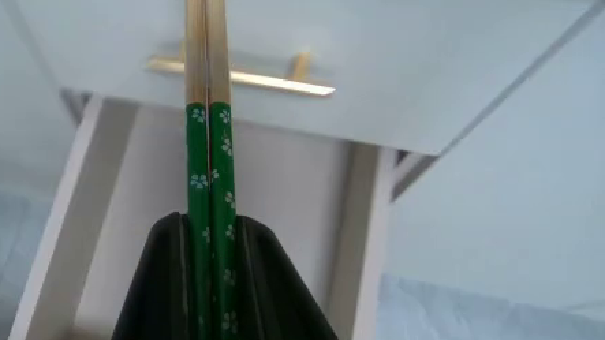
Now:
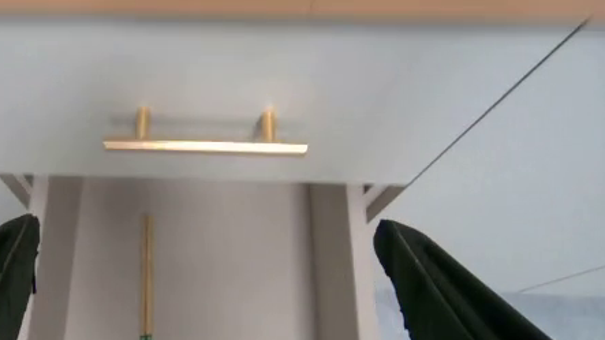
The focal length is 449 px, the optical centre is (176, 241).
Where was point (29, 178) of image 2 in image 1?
[86, 98]
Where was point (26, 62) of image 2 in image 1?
out of view
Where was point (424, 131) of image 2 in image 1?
[455, 94]
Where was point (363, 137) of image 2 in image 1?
[395, 92]
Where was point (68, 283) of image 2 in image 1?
[107, 205]
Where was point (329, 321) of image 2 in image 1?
[340, 279]
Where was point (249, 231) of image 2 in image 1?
[282, 187]
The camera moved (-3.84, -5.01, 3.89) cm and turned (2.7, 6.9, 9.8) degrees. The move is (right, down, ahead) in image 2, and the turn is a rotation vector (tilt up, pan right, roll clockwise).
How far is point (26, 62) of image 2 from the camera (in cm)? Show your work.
In image 1: out of view, so can't triangulate
Depth by eye ≈ 28.7 cm
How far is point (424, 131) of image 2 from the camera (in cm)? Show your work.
In image 1: (455, 94)
Lens distortion: small
Without the rotation = (455, 94) rotated by (-2.7, -6.9, -9.8) degrees = (357, 88)
Disparity in x = 357 - 424 = -67 px
Pixels from centre = 357 - 176 = 181 px
Depth = (focal length × move right - pixels from centre × move ahead) / disparity = (449 × (-3.84) - 181 × 3.89) / (-67) = (-1724.16 - 704.09) / (-67) = -2428.25 / (-67) = 36.2 cm
